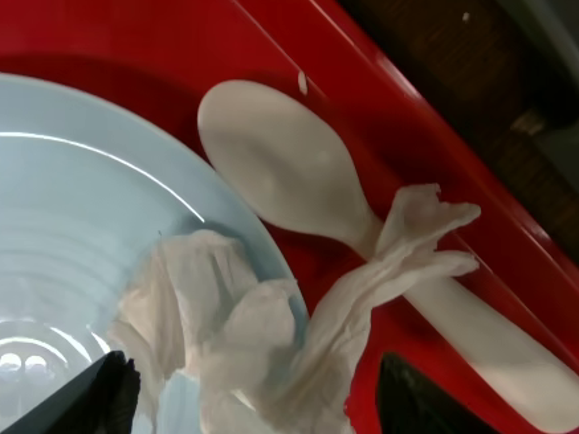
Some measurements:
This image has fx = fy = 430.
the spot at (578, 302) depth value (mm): 135
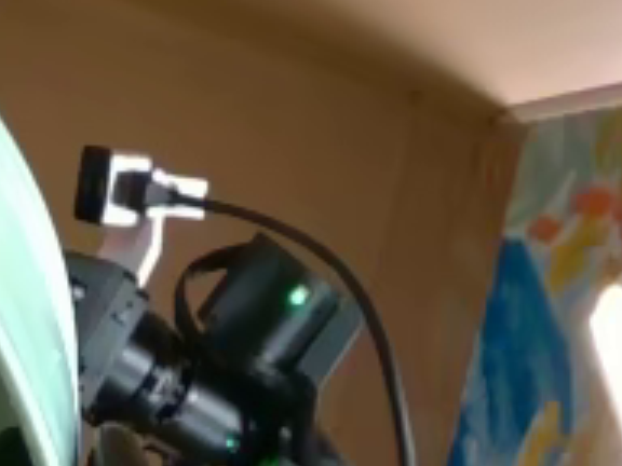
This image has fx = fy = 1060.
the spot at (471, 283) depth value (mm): 1267
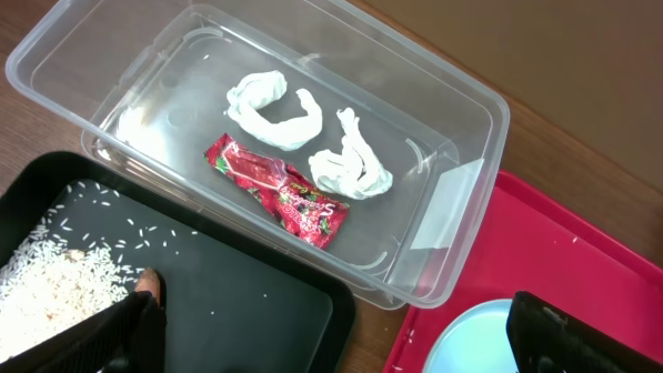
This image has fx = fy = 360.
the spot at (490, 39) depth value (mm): 381
